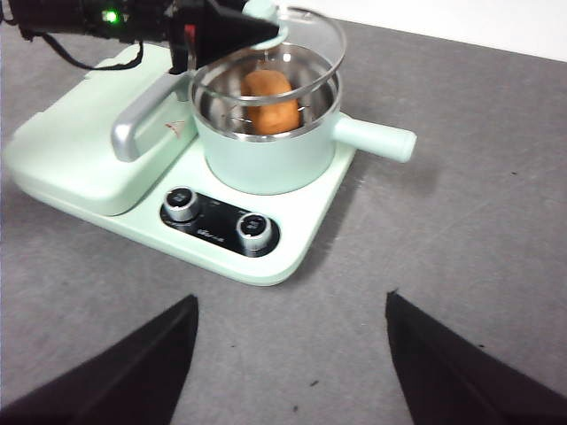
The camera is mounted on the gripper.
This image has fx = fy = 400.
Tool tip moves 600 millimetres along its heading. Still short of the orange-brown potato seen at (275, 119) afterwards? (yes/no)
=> no
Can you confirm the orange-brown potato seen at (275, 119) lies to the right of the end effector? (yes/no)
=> no
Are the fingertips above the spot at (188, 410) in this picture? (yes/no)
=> yes
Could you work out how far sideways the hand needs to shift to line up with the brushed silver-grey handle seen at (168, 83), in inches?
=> left by 5.2 inches
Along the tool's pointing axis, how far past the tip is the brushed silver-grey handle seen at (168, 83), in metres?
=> 0.353 metres
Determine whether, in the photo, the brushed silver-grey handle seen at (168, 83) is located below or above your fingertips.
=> above
